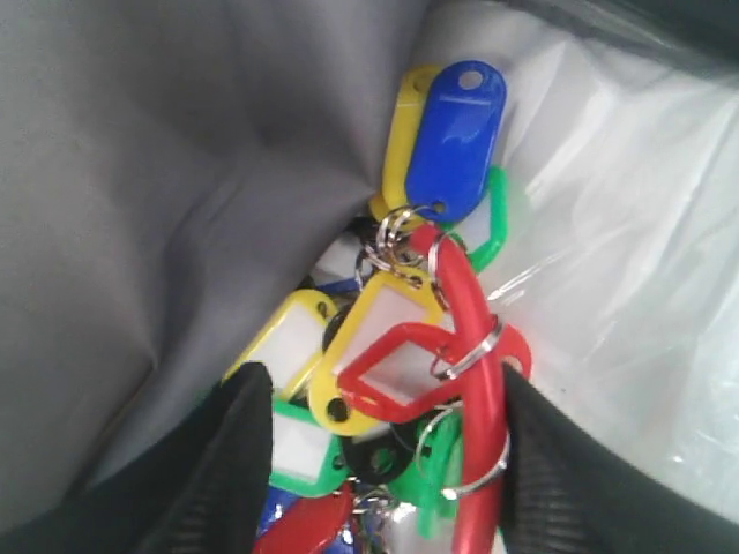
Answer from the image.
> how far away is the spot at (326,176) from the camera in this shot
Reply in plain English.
Maybe 161 mm.
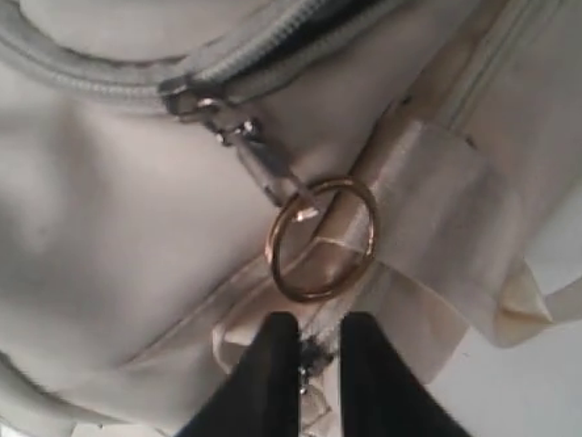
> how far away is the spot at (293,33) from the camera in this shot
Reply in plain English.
Maybe 120 mm.
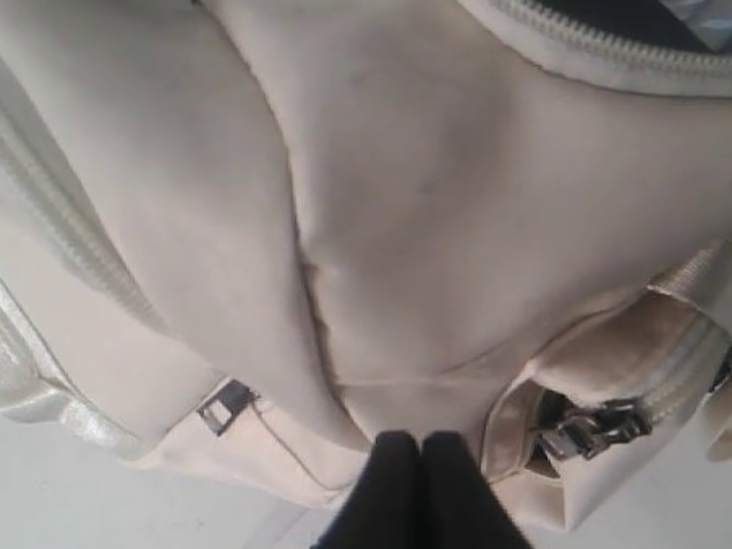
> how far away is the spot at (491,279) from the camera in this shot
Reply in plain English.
Maybe 134 mm.
